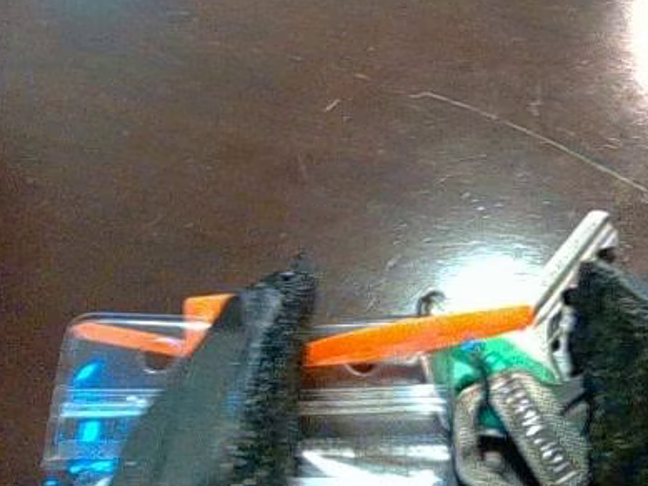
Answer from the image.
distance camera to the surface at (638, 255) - 11.6 cm
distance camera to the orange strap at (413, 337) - 11.0 cm
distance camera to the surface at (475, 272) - 11.9 cm
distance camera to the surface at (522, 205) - 12.6 cm
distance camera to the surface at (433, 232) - 12.5 cm
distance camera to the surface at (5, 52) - 18.7 cm
